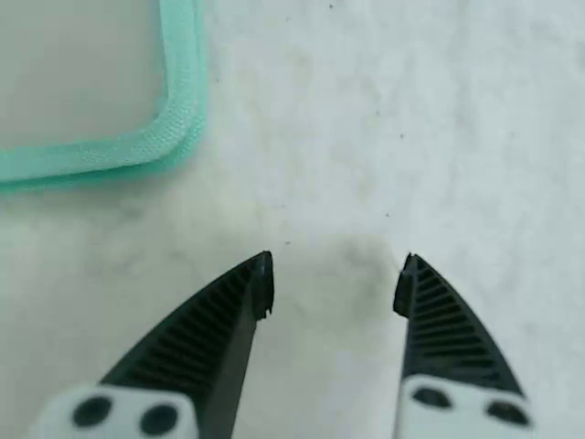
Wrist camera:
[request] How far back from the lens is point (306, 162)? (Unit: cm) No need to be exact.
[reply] 16 centimetres
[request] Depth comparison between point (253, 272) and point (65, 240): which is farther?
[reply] point (65, 240)
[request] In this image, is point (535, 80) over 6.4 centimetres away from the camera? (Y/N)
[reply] Y
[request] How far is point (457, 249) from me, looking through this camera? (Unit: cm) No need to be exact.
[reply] 15 centimetres
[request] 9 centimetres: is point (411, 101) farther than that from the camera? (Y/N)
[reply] Y
